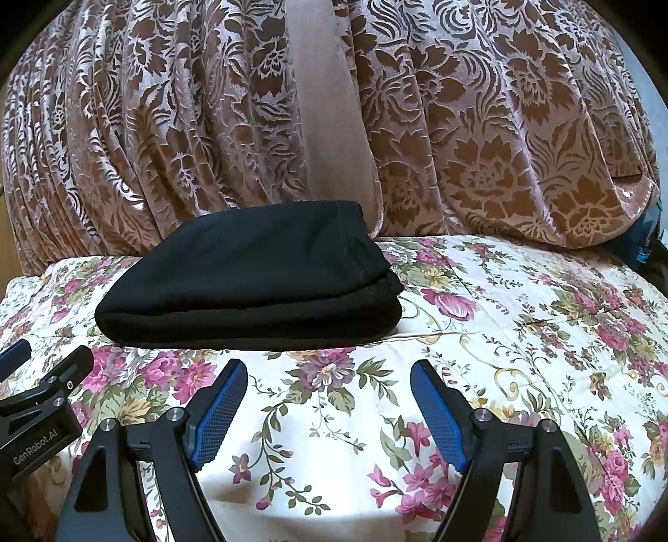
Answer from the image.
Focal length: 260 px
Input: Is it point column 260, row 256 or point column 413, row 450 that's farther from the camera?
Output: point column 260, row 256
Input: Depth estimate for point column 472, row 259, please. (Unit: m)
Output: 0.365 m
Input: please estimate depth for point column 521, row 430
(Unit: m)
Output: 0.061 m
Input: Quick sanity check: point column 236, row 160 more than 0.58 m out from the camera? Return a boolean.
Output: false
Input: What's the depth of point column 509, row 256 in this frame in m?
Output: 0.369 m
Input: From this vantage point, how far off is point column 353, row 457 in m?
Output: 0.128 m
